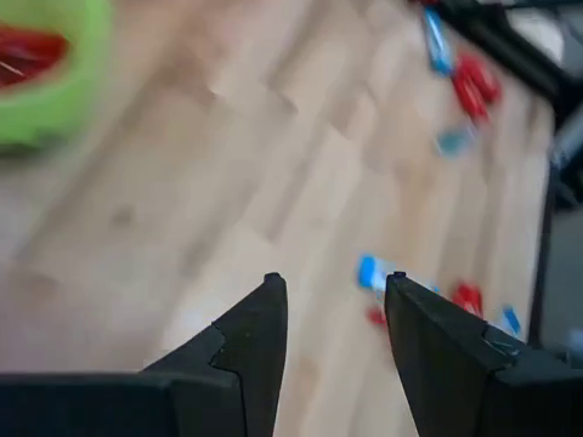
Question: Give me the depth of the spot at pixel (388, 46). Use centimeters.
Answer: Estimated at 51.1 centimeters.

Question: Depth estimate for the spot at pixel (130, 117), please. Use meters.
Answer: Estimated at 0.359 meters.

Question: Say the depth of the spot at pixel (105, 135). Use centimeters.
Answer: The depth is 34.6 centimeters.

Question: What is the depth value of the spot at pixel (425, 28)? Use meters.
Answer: The camera is 0.551 meters from the spot at pixel (425, 28).

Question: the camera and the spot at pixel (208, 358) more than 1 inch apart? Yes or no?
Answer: Yes

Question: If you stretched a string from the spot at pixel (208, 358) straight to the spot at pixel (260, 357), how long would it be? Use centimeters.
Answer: Roughly 1.1 centimeters.

